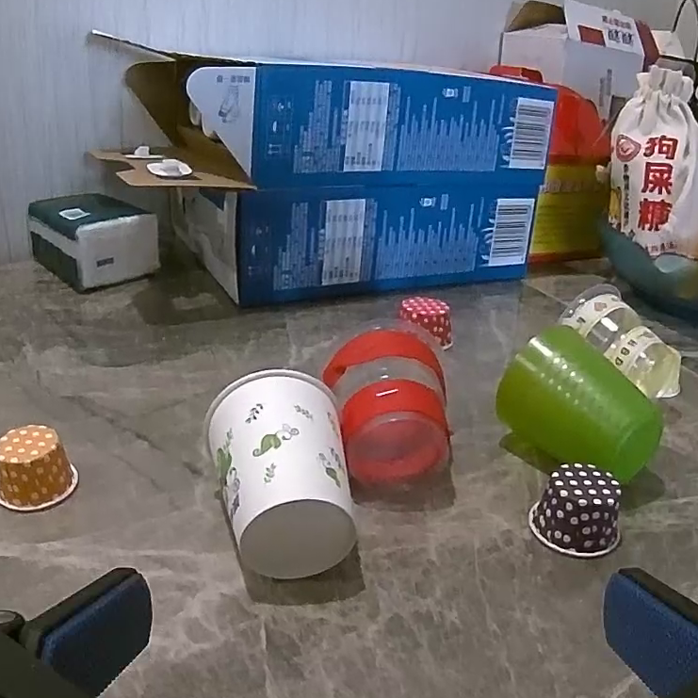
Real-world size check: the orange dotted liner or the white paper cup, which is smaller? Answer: orange dotted liner
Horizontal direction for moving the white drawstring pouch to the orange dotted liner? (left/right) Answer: left
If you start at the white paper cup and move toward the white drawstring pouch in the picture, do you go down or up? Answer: up
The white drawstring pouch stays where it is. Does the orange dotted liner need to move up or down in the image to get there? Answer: up
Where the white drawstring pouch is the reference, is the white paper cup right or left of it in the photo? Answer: left
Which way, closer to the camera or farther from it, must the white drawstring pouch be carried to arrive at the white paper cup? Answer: closer
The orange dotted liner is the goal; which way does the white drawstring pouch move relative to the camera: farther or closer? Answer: closer
